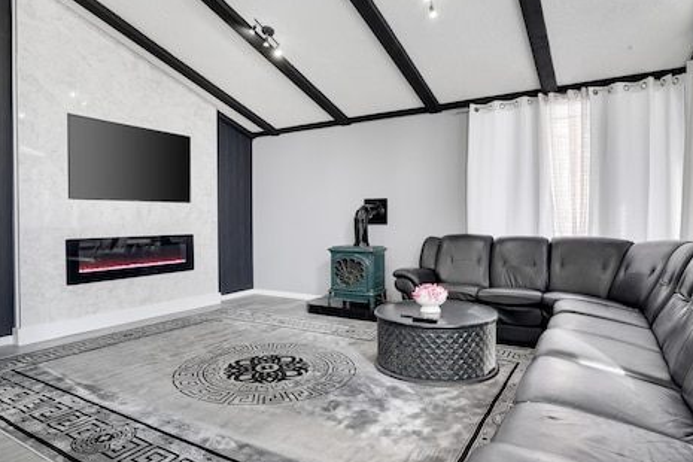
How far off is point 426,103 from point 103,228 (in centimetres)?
378

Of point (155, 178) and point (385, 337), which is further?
point (155, 178)

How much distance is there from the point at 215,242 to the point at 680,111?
17.3 feet

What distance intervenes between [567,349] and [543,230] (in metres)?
2.60

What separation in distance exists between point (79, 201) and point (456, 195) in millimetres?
4035

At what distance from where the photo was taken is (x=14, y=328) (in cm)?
378

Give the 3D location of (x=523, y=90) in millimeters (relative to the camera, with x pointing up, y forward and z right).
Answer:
(1497, 4487, 1885)

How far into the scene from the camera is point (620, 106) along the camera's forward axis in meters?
4.12

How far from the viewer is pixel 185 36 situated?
436 cm

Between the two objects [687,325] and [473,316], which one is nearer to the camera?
[687,325]

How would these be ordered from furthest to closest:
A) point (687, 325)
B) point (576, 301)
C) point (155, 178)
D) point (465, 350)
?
point (155, 178), point (576, 301), point (465, 350), point (687, 325)

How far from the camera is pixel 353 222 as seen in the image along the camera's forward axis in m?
5.62

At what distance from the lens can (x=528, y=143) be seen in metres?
4.50

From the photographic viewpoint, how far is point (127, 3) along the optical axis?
4.00 meters

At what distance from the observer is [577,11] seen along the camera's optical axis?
10.9ft

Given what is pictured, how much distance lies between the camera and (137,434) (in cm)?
216

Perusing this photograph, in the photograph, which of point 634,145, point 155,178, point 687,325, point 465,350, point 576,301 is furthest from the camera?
point 155,178

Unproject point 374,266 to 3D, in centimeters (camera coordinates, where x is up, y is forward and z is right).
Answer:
(-42, 505, 34)

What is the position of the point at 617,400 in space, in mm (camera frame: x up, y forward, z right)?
(-617, 1543, 991)

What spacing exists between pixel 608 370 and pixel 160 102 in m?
5.01

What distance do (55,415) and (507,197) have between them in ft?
14.1

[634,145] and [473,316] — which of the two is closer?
[473,316]

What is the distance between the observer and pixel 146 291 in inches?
191
